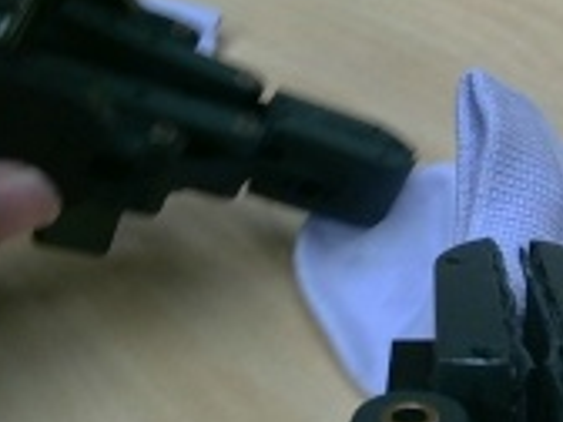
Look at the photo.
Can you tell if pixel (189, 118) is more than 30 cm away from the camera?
No

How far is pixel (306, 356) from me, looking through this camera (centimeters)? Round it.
19

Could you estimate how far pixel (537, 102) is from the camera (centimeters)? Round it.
22

